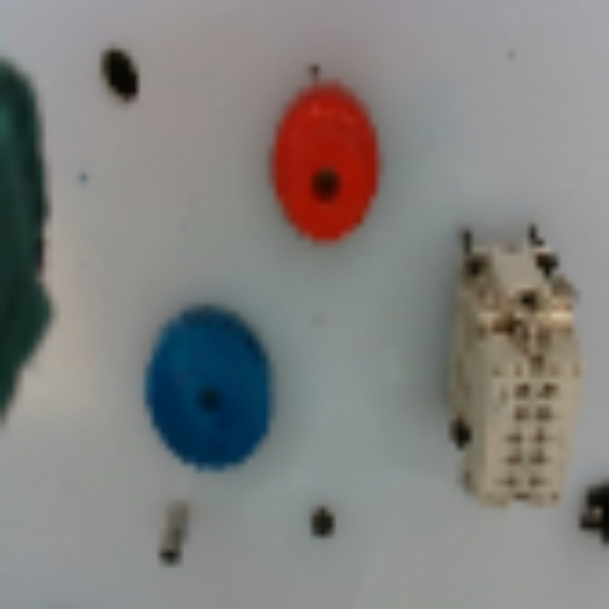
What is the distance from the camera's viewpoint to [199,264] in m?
0.32

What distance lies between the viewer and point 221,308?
33.1 centimetres

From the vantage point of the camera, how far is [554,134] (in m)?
0.29

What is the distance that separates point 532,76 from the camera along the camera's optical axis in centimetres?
28.2

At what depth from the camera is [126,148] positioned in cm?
30.6

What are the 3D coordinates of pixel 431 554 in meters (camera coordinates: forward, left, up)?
(0.362, -0.089, -0.178)

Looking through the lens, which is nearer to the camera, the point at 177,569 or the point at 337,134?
the point at 337,134

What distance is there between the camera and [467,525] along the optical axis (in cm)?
35.6

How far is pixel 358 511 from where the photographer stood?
35.3 cm

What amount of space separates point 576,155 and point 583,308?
0.09 metres

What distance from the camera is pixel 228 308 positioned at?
329 mm

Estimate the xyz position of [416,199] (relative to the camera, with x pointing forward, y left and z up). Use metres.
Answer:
(0.300, -0.062, 0.061)

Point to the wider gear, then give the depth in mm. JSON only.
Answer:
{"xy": [213, 387], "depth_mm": 313}

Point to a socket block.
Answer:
[511,366]

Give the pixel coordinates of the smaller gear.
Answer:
(329,163)

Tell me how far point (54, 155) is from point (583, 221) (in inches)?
12.82

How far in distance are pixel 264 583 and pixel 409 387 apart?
189mm

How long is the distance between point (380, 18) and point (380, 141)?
6.9 cm
